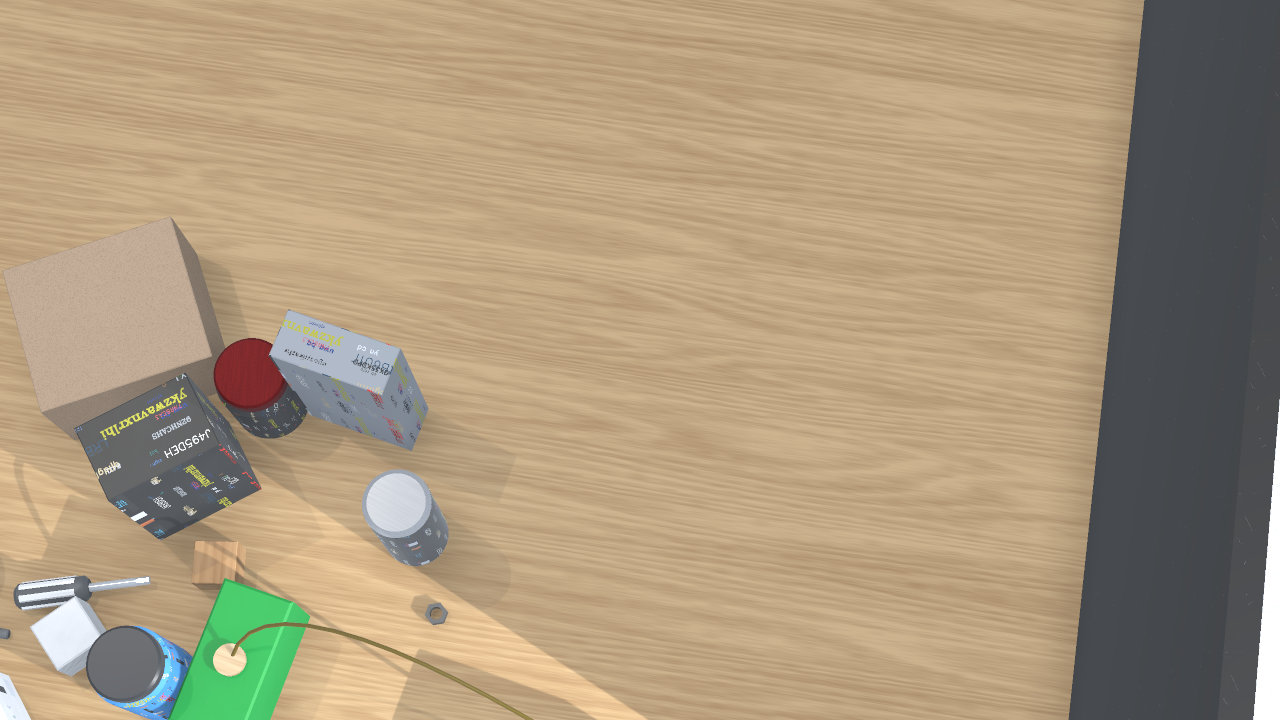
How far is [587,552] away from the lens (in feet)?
5.533

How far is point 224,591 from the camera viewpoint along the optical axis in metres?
1.600

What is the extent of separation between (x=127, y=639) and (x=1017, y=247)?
0.793 metres

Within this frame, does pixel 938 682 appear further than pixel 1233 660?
Yes

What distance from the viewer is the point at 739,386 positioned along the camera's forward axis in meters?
1.722

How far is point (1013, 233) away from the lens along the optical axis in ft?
5.754

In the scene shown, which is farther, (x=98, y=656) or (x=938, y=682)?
(x=938, y=682)

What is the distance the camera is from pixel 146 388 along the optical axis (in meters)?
1.653

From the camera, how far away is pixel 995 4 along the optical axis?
181.0 cm

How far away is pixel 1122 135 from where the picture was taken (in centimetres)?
177.6

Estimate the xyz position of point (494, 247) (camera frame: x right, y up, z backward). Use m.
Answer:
(-0.124, 0.096, -1.757)

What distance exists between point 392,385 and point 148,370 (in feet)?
0.706

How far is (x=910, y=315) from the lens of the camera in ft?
5.696

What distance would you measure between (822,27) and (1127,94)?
0.884 feet

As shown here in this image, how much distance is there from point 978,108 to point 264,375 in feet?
2.134

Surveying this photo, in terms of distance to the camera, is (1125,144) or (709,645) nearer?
(709,645)

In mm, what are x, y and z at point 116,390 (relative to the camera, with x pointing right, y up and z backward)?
(-414, -24, -1634)
